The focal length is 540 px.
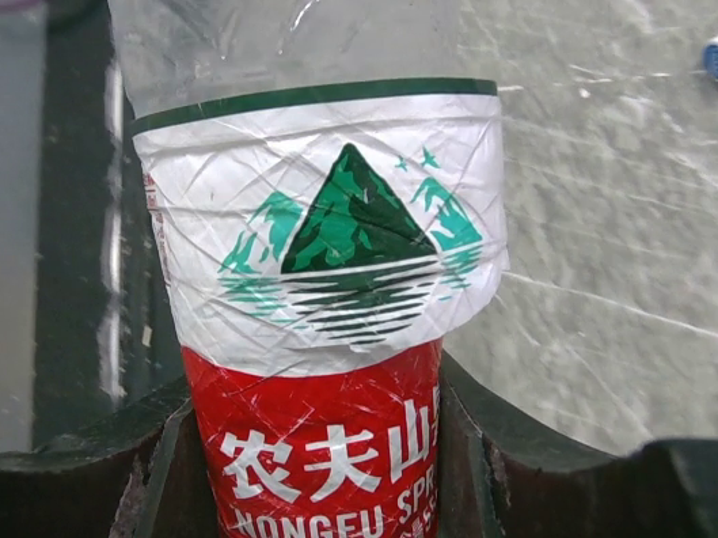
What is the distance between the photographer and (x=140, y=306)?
33.3 centimetres

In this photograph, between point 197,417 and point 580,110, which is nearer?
point 197,417

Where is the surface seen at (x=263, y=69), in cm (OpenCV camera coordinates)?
(-1.2, -2.6, 7.0)

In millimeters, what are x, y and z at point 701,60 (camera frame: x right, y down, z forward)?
(237, -144, 373)

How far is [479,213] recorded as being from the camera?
79 mm

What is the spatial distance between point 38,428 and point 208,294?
0.307 m

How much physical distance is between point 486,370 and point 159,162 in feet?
0.911

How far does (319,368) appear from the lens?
7.6cm

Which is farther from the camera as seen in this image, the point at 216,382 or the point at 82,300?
the point at 82,300

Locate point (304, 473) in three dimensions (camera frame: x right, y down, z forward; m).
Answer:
(-0.008, 0.031, 0.081)

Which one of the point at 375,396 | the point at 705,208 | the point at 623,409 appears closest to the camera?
the point at 375,396

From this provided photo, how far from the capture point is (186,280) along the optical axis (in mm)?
79

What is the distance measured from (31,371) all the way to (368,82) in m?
0.337

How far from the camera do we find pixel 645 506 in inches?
1.37

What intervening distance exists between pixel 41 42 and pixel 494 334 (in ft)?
1.234

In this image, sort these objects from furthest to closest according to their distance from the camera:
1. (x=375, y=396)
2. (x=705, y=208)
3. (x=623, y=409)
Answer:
1. (x=705, y=208)
2. (x=623, y=409)
3. (x=375, y=396)

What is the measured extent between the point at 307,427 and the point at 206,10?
59 mm

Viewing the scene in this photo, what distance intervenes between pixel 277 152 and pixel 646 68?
389 millimetres

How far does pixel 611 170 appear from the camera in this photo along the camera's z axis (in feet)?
1.159

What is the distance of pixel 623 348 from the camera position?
0.324m

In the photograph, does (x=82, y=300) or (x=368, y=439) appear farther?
(x=82, y=300)

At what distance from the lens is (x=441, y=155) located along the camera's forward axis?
74mm

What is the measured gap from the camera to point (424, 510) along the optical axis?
9.3 centimetres
